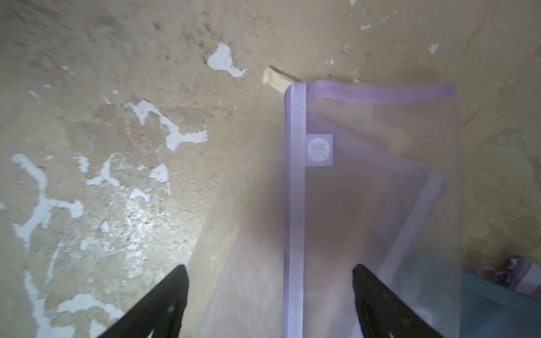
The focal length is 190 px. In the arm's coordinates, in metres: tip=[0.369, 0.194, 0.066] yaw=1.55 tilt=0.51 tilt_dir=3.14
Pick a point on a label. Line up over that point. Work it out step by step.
Label: pixel (319, 149)
Spot straight below the gripper: (271, 241)
Error right in the image ≈ 0.037 m
Error up in the image ≈ 0.068 m
Image right, in the arm's axes = (cos(yaw), sin(yaw)) = (cos(1.55), sin(1.55)) = (0.021, 1.000)
Image up, in the arm's axes = (-sin(yaw), cos(yaw)) = (-1.000, 0.021)
Move = error right × image right + error up × image up = 0.037 × (0.021, 1.000) + 0.068 × (-1.000, 0.021) = (-0.067, 0.038) m
New position = tip + move = (0.369, 0.194) + (-0.067, 0.038) = (0.302, 0.232) m
Distance to move = √((-0.067)² + 0.038²) = 0.077 m
Lined up before the move (within 0.02 m)? 0.077 ≥ 0.02, so no
